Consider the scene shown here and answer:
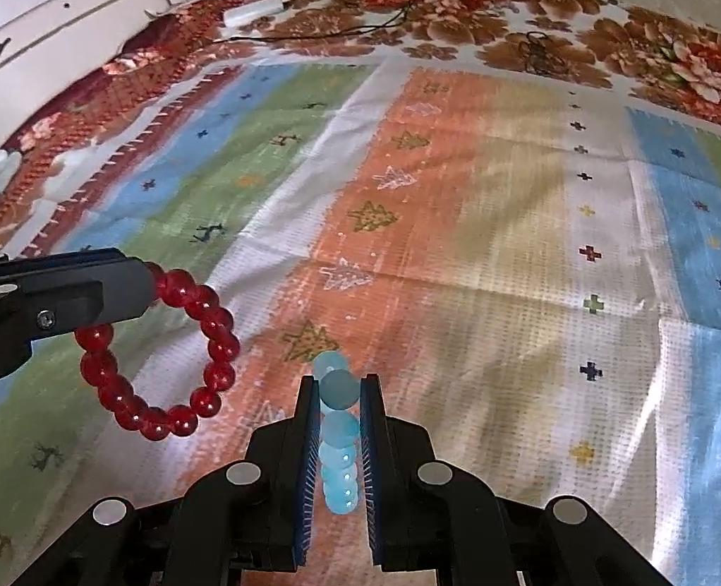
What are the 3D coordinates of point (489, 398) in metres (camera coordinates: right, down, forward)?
(0.081, 0.066, 0.258)

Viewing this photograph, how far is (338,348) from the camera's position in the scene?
292mm

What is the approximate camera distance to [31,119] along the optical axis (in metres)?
0.644

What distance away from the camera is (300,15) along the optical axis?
2.579ft

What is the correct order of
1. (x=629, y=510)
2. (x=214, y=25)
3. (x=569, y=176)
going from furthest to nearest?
1. (x=214, y=25)
2. (x=569, y=176)
3. (x=629, y=510)

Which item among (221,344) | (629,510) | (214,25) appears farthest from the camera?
(214,25)

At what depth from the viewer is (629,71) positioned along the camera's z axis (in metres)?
0.568

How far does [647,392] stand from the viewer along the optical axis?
23.8 cm

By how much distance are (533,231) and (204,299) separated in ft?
0.948

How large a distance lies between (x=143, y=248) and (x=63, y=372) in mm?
144

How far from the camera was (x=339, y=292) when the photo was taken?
326 mm

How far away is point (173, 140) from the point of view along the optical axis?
1.706 ft

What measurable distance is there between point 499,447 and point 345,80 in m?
0.532

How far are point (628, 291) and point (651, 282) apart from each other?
0.095 ft

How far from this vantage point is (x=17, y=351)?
7.5 cm

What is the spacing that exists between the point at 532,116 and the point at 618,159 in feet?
0.402

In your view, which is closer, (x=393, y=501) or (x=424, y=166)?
(x=393, y=501)

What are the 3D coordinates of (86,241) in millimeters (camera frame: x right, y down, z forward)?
(-293, -55, 397)

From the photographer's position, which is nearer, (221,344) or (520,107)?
(221,344)

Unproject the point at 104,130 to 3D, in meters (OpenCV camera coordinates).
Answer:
(-0.410, -0.261, 0.576)

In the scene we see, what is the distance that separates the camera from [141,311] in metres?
0.119

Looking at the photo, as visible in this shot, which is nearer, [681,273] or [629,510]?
[629,510]

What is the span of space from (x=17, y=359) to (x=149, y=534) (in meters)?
0.051
